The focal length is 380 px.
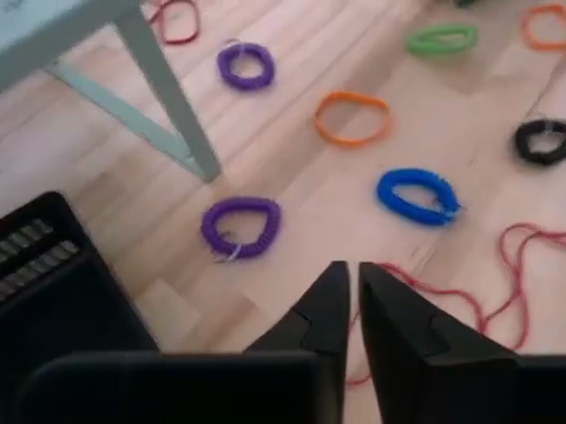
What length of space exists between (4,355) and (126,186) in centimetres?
12.8

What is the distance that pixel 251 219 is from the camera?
273 mm

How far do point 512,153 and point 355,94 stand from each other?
0.439ft

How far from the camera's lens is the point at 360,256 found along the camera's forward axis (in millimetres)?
254

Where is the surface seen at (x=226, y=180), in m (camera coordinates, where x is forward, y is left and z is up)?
(0.291, 0.041, 0.023)

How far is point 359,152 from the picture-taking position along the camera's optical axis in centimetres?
29.3

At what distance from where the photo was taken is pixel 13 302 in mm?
258

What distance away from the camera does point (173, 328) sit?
0.244 m

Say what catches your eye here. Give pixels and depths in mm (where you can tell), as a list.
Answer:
- shelf leg [170, 100]: 215 mm
- black mesh tray [21, 299]

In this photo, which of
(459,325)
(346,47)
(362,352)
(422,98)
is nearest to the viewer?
(459,325)

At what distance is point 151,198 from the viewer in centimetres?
28.9

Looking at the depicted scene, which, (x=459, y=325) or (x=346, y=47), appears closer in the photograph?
(x=459, y=325)

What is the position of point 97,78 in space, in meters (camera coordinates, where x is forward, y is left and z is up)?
(0.351, 0.162, 0.117)

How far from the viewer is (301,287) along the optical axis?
24.8cm

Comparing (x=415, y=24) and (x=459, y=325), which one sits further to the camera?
(x=415, y=24)

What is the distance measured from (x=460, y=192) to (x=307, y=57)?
7.19 inches

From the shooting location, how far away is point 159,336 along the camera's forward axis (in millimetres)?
242

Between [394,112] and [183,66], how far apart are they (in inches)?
7.52
